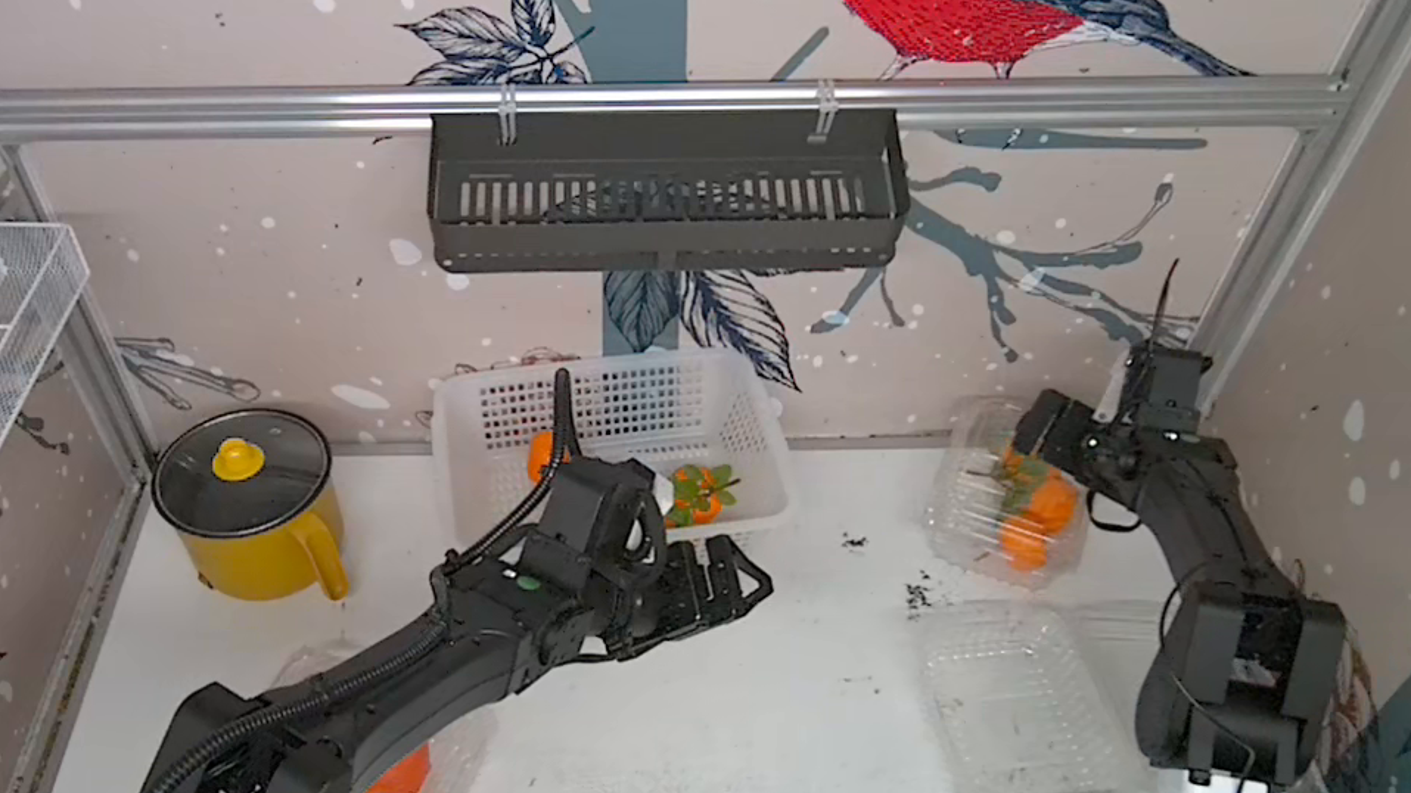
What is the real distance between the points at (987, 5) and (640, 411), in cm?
51.6
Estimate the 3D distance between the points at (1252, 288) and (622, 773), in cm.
78.9
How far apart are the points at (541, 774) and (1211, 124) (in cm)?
84.4
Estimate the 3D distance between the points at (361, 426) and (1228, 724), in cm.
92.1
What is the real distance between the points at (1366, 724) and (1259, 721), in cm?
34.4
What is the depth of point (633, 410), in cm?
121.1
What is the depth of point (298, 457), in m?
1.063
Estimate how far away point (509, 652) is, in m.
0.640
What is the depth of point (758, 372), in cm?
120.0
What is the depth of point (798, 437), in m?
1.268
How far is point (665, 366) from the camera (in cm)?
118.9
